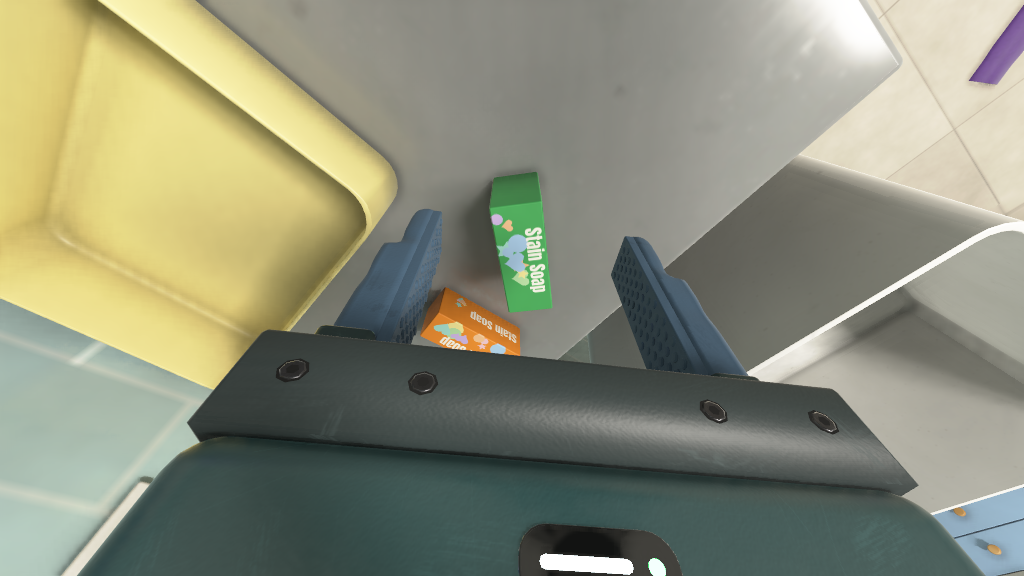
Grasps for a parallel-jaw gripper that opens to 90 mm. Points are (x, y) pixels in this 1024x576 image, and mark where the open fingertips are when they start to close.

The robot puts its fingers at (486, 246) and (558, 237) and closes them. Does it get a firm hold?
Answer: Yes

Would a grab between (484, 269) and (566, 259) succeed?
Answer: Yes

